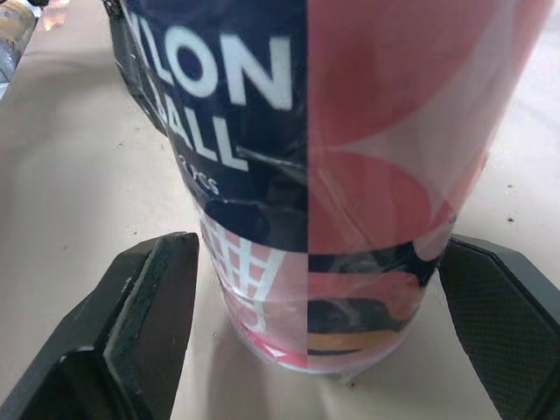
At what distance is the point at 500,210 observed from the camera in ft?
0.450

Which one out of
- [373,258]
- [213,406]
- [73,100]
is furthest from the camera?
[73,100]

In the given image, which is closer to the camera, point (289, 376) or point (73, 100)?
point (289, 376)

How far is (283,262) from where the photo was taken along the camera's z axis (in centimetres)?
6.3

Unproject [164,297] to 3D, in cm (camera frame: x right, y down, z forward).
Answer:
(-2.3, 1.7, 6.8)

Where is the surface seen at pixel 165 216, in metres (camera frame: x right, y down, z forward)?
(-0.046, 0.002, 0.137)

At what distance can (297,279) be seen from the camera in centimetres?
6.6

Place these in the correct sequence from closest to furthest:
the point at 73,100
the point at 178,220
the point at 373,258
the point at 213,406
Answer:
the point at 373,258 < the point at 213,406 < the point at 178,220 < the point at 73,100

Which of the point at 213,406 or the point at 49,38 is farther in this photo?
the point at 49,38

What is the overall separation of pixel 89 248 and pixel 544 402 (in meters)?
0.135

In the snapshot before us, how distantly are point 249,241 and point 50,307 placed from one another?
86mm

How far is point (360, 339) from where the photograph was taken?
81 mm

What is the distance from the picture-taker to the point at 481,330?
75 mm

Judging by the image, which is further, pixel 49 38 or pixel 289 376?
pixel 49 38

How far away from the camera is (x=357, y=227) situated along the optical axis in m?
0.057

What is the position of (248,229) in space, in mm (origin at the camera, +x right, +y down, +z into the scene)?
(-6, 3, 60)

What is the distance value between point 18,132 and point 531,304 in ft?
0.744

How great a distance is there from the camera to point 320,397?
0.091m

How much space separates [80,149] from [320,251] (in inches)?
6.21

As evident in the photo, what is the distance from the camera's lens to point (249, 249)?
0.064 metres

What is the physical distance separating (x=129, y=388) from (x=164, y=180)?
0.108m

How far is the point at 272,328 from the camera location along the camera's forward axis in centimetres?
8.0

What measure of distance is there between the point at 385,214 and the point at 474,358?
0.046 m
